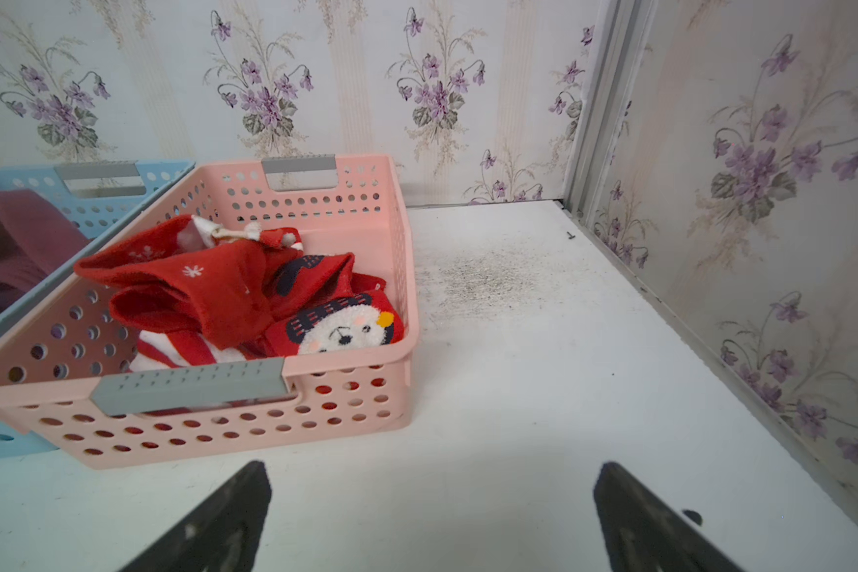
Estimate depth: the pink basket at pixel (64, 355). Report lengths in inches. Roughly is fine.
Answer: 7
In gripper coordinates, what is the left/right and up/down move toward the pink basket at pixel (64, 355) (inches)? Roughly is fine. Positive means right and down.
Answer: (-8, 1)
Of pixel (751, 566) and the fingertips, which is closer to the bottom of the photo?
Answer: pixel (751, 566)
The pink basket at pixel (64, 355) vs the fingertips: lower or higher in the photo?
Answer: higher
